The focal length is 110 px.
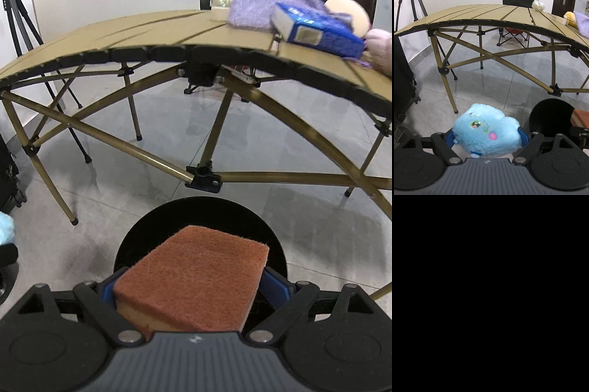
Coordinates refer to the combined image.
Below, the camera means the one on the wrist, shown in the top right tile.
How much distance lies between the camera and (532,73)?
2.805 feet

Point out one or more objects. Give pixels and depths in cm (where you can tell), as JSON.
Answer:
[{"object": "folding camp chair", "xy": [511, 35]}, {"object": "dark doorway", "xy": [562, 6]}, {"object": "tan slatted folding worktop", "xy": [488, 16], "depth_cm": 18.9}, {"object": "blue plush toy", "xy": [486, 130], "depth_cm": 11.2}, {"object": "white wall", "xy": [412, 43], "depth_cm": 80.8}, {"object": "glossy grey tiled floor", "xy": [491, 83], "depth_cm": 77.0}]

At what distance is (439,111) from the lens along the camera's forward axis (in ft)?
2.042

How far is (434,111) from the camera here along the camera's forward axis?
624 mm

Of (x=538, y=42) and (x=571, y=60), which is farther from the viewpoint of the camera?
(x=538, y=42)

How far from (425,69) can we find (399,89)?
47.8 centimetres

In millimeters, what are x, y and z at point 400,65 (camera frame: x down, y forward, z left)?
(-181, 441, 492)

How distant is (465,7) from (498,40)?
88.5 cm

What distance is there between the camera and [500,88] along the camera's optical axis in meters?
0.743

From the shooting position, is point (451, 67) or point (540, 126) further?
point (540, 126)

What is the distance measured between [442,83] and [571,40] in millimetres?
807

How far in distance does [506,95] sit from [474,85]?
228 mm

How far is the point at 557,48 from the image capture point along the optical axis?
0.724 ft

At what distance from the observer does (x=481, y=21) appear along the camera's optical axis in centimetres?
17.3

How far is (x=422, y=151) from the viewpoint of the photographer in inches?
2.32

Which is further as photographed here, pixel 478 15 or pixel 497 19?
pixel 478 15

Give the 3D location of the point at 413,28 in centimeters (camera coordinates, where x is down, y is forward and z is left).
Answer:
(-19.2, 20.9, 21.2)

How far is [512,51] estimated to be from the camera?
0.271 metres
